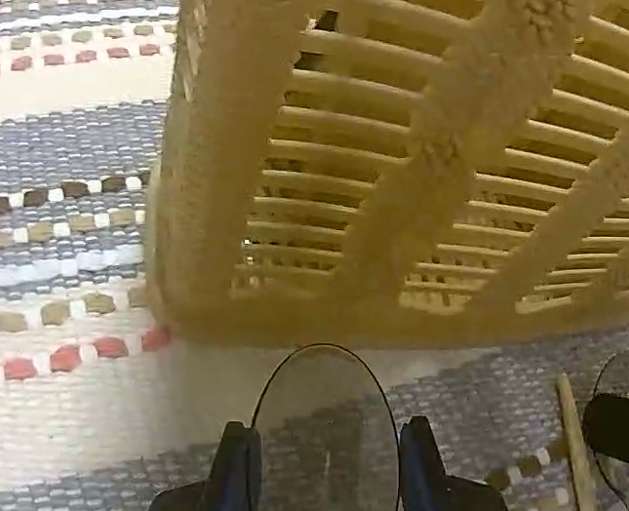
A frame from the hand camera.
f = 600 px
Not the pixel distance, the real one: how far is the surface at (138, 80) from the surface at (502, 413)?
About 6.6 in apart.
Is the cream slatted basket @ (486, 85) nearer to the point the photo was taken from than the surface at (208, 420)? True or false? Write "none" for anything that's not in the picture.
true
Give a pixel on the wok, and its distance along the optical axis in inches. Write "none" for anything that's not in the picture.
none
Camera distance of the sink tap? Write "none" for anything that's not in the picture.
none
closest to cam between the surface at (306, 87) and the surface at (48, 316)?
The nearer one is the surface at (306, 87).
